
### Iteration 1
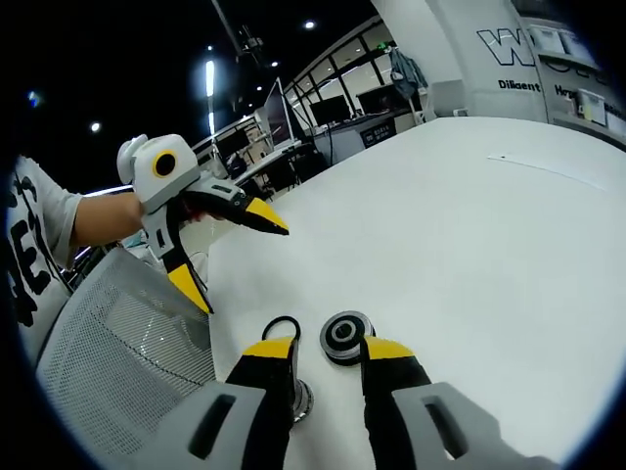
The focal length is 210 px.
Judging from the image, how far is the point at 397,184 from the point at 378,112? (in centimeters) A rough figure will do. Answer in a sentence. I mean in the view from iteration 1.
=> In the real scene, the point at 397,184 and the point at 378,112 are separated by 230 centimeters, point to point.

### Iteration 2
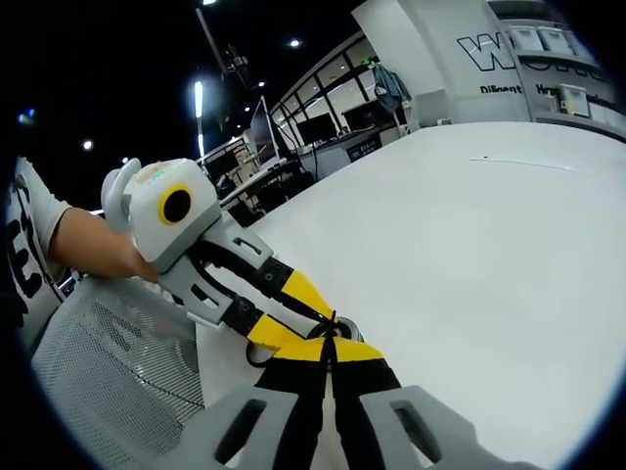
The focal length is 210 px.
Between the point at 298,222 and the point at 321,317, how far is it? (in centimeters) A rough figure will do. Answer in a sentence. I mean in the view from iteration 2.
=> The direct distance between the point at 321,317 and the point at 298,222 works out to 30 centimeters.
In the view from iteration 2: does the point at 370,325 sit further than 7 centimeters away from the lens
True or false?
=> true

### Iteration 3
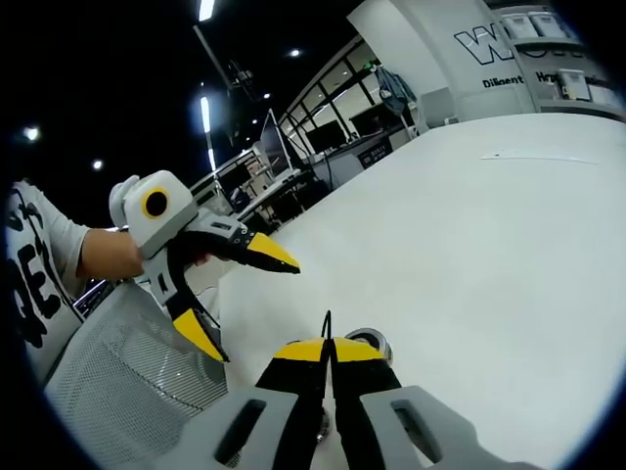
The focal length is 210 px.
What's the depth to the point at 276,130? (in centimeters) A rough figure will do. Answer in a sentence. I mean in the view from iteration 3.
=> Measured from the camera, the point at 276,130 is 62 centimeters away.
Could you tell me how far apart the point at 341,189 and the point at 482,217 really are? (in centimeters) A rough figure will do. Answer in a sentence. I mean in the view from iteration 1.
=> distance from the point at 341,189 to the point at 482,217 is roughly 30 centimeters

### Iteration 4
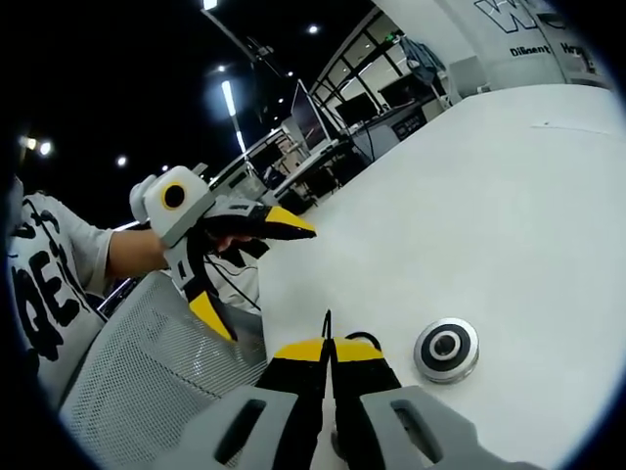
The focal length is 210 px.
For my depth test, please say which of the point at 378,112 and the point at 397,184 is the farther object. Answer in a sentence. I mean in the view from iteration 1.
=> Of the point at 378,112 and the point at 397,184, the more distant from the viewpoint is the point at 378,112.
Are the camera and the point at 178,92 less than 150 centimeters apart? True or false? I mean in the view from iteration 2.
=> false
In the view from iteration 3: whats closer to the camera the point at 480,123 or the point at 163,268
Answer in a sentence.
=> Checking the point at 480,123 against the point at 163,268, the one with less depth is the point at 163,268.
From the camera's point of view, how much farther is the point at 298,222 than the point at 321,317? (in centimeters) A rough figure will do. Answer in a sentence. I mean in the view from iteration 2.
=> Along the optical axis, the point at 298,222 is offset behind the point at 321,317 by 28 centimeters.
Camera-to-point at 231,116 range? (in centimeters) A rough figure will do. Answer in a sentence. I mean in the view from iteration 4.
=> The point at 231,116 appears at a camera distance of 307 centimeters.
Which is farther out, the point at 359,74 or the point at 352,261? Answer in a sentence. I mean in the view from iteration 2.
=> Of the pair the point at 359,74 and the point at 352,261, the one farther out is the point at 359,74.
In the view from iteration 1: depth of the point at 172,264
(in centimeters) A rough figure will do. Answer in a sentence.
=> The distance from the camera to the point at 172,264 is 15 centimeters.
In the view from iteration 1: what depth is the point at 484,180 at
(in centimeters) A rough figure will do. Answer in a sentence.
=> Relative to the camera, the point at 484,180 sits at a depth of 25 centimeters.
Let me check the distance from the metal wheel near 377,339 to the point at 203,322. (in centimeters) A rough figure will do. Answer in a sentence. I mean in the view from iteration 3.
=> The real-world distance between the metal wheel near 377,339 and the point at 203,322 is approximately 13 centimeters.
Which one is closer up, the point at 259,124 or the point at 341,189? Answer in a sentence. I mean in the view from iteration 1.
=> In the depth comparison of the point at 259,124 and the point at 341,189, the closer one is the point at 341,189.
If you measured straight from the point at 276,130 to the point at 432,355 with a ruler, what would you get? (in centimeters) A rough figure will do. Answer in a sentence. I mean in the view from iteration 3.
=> The actual distance between the point at 276,130 and the point at 432,355 is close to 72 centimeters.
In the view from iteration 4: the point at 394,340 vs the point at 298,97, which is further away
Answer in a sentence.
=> Checking the point at 394,340 against the point at 298,97, the farther from the camera turns out to be the point at 298,97.
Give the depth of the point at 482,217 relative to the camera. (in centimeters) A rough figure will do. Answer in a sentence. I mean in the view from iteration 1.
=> From the lens, the point at 482,217 is about 19 centimeters away.
